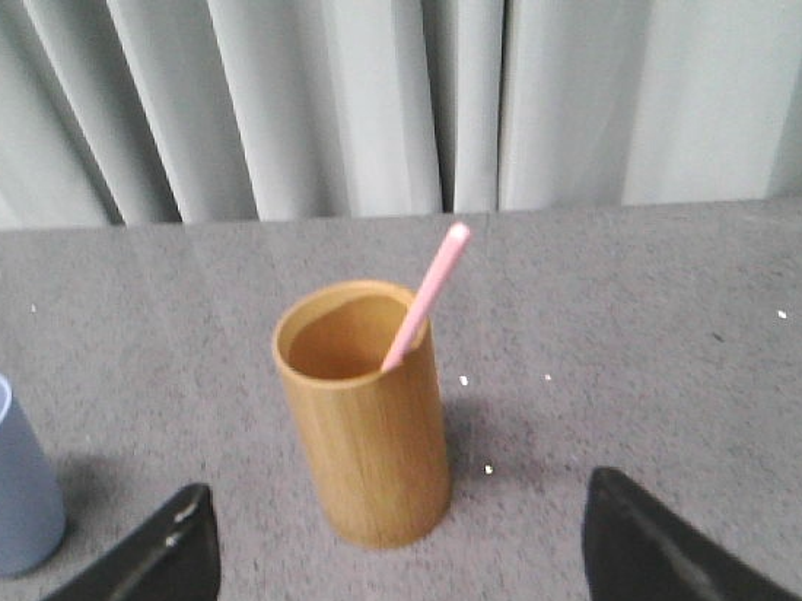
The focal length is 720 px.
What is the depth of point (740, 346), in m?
0.499
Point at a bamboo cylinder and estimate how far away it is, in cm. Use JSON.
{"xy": [372, 429], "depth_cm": 34.1}
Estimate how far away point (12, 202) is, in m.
0.748
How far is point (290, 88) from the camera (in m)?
0.661
